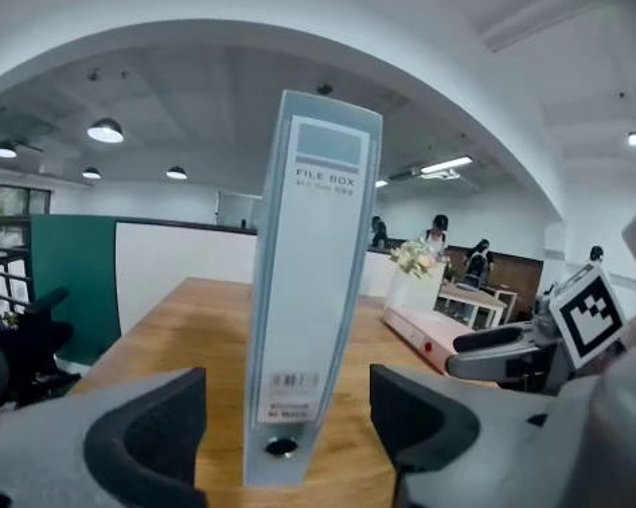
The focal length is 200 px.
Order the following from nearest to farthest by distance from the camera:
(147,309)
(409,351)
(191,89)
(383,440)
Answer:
(383,440) → (409,351) → (147,309) → (191,89)

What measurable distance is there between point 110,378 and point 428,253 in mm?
908

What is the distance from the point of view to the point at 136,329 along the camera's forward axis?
304 millimetres

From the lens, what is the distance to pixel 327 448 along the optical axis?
18.9cm

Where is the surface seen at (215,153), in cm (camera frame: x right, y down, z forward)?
(-280.9, -291.8, 500.4)

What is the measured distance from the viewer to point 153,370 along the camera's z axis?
22.5cm

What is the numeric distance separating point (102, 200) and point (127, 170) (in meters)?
1.25

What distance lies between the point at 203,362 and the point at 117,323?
829mm

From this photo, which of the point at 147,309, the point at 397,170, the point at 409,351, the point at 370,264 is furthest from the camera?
the point at 397,170

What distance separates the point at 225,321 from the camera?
0.46 m

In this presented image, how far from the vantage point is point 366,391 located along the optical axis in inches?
12.32

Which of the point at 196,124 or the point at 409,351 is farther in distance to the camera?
the point at 196,124

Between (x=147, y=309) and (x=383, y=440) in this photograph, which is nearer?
(x=383, y=440)

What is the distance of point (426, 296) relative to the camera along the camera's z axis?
119.7 cm

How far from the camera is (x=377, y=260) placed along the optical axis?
1.03 meters

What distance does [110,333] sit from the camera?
2.077ft

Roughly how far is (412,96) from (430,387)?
5.889 feet

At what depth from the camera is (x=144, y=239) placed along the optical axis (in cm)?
66.3

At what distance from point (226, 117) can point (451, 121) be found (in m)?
4.31

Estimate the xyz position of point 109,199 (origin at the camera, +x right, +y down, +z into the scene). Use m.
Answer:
(-5.982, -1.754, 4.005)

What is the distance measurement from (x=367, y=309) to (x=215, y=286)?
0.61 meters

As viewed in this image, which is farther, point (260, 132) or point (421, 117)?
point (260, 132)

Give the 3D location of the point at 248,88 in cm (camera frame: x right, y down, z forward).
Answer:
(-110.5, -293.5, 286.2)
